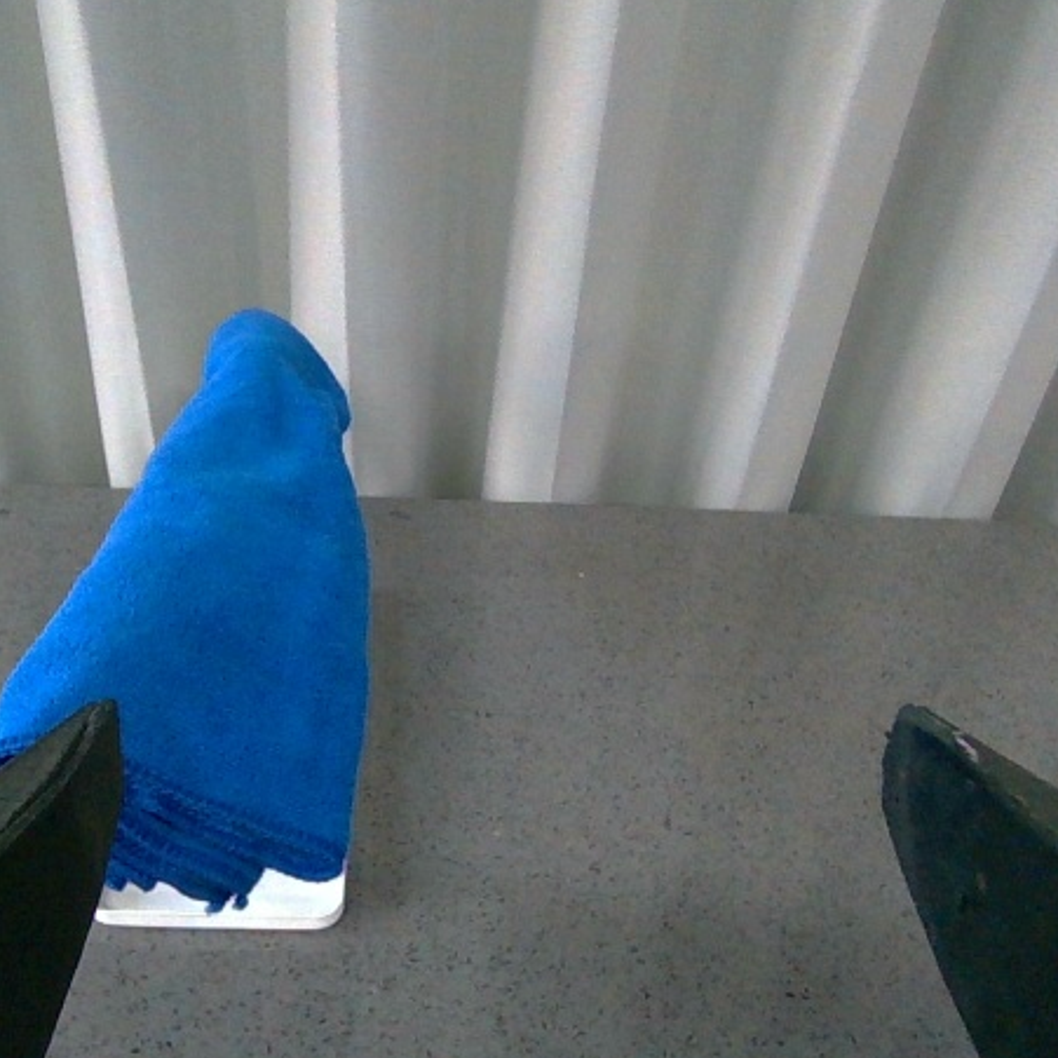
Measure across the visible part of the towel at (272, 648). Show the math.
True size ≈ 11.3 cm
Opposite edges: (102, 546), (365, 704)
Apparent size = √((365 - 102)² + (704 - 546)²) = 307 px
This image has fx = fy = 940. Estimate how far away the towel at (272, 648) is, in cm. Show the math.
Distance = focal length · true size / apparent size = 940 · 11.3 / 307 = 34.6 cm
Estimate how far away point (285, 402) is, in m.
0.455
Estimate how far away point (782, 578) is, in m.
0.638
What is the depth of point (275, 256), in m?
0.631
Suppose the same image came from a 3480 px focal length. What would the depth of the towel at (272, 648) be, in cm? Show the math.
Distance = focal length · true size / apparent size = 3480 · 11.3 / 307 = 128.1 cm
